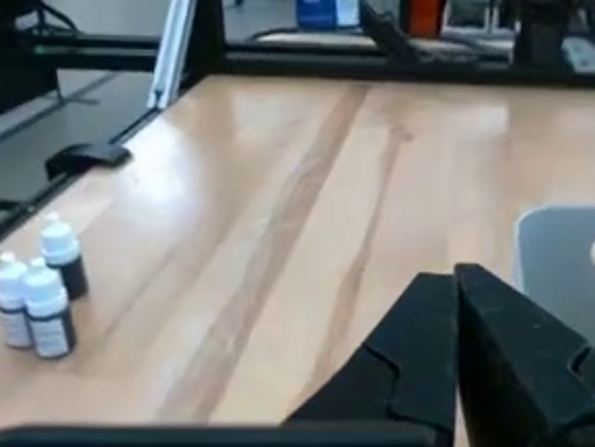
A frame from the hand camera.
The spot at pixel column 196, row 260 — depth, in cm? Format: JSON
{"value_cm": 41.6}

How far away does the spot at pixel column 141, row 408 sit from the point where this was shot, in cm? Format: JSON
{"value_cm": 31.1}

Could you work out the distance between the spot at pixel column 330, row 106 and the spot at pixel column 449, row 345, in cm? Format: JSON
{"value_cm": 57.3}

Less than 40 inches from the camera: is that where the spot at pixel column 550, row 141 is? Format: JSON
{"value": true}

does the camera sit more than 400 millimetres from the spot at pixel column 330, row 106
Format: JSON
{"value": true}

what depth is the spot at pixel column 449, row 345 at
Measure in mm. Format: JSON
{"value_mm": 76}

